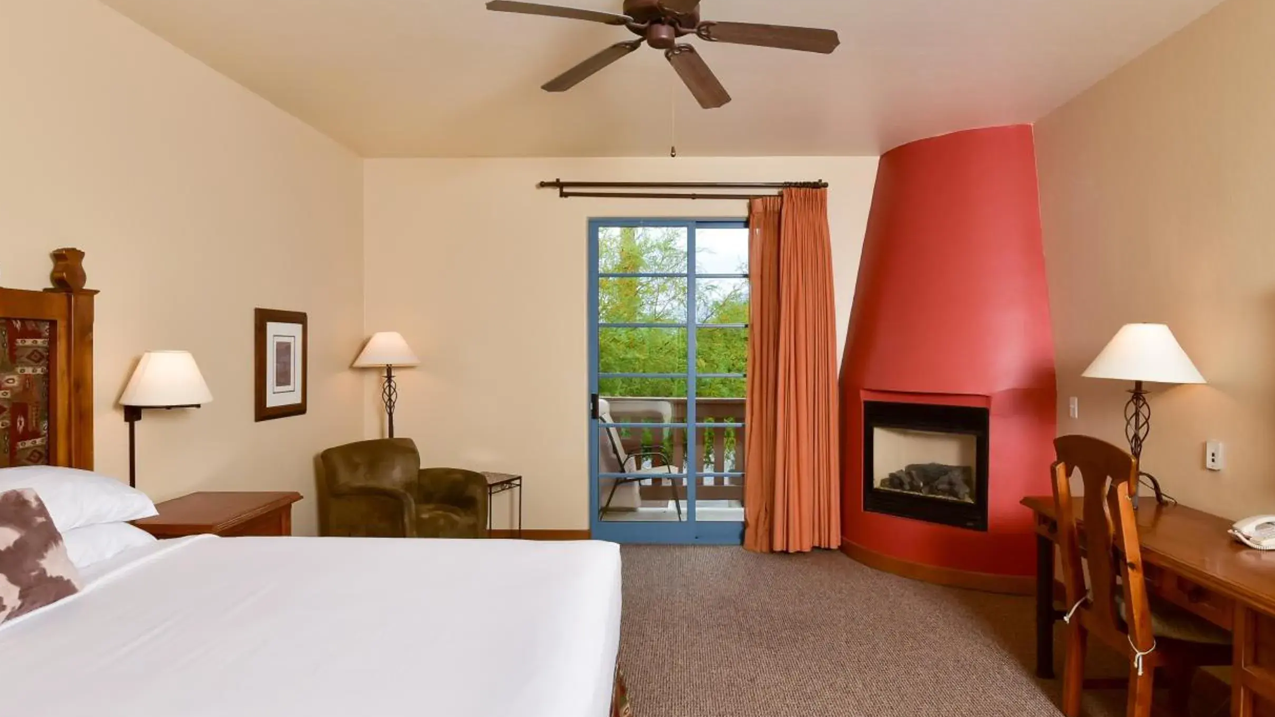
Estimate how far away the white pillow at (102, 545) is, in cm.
201.8
